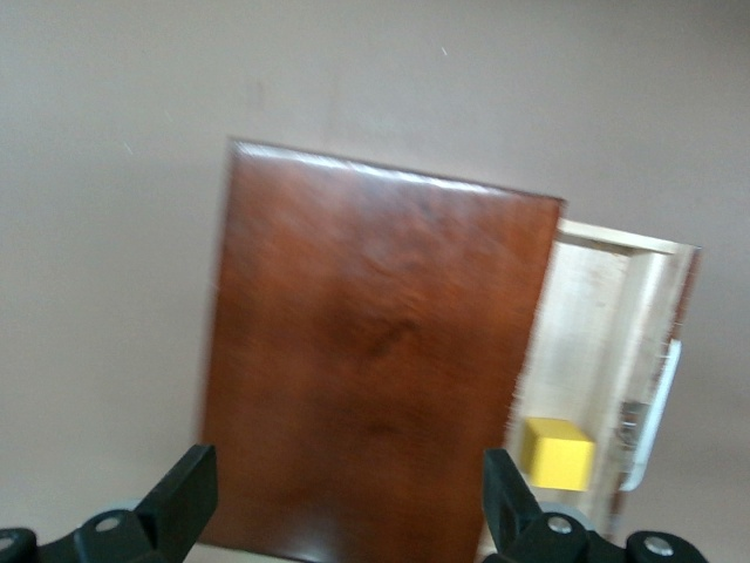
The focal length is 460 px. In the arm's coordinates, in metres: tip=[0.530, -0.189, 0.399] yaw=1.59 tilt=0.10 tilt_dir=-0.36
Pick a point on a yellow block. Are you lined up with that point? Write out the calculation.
Yellow block: pixel (558, 452)
Spot straight below the gripper: (375, 320)
Gap right in the image ≈ 0.163 m
Gap up in the image ≈ -0.134 m
Image right, in the arm's axes = (cos(yaw), sin(yaw)) = (cos(1.59), sin(1.59)) = (-0.019, 1.000)
Image up, in the arm's axes = (-sin(yaw), cos(yaw)) = (-1.000, -0.019)
Move = gap right × image right + gap up × image up = 0.163 × (-0.019, 1.000) + (-0.134) × (-1.000, -0.019) = (0.131, 0.166) m
Target = tip + move = (0.530, -0.189) + (0.131, 0.166) = (0.661, -0.023) m
Length of the move = √(0.131² + 0.166²) = 0.211 m
Lined up (within 0.02 m)? 0.211 ≥ 0.02, so no
